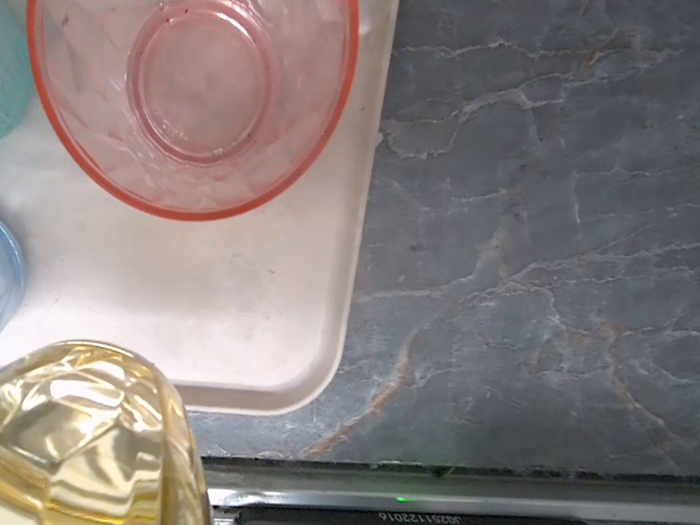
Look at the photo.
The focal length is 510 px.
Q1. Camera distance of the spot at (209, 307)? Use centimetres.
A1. Somewhere near 23 cm.

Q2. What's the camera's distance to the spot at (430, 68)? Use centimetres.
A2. About 24 cm from the camera.

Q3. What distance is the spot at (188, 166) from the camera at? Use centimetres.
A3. Roughly 21 cm from the viewpoint.

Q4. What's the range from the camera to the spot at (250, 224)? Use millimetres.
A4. Close to 229 mm.

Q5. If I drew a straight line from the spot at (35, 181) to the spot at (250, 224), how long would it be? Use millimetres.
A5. About 96 mm, straight-line.

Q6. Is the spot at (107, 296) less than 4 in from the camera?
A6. nope

